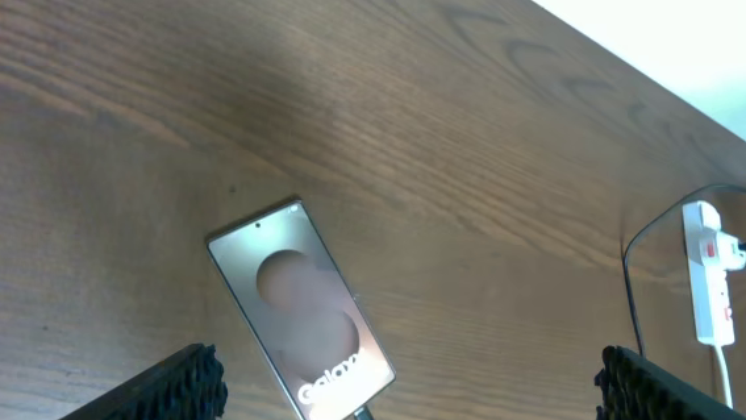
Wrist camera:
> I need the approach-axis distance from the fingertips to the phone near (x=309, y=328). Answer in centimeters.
Still 17.8cm.
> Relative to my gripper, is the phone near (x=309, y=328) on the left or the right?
Should be left.
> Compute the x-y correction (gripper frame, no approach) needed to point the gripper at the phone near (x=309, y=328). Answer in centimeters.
Shift 8.2cm left and 14.0cm down.
